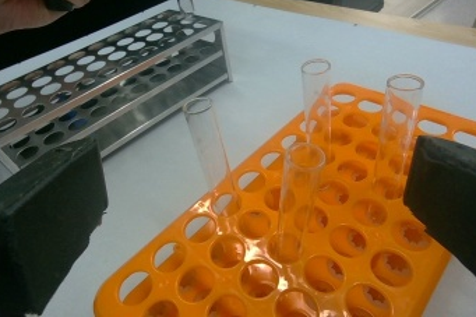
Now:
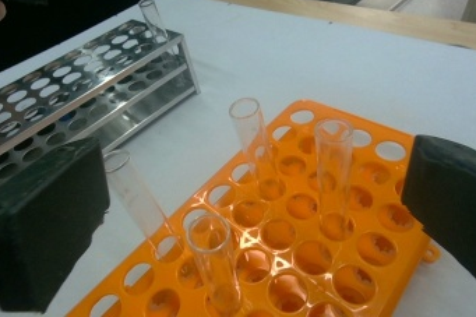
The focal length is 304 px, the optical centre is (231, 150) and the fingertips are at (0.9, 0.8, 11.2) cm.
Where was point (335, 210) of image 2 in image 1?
[387, 174]
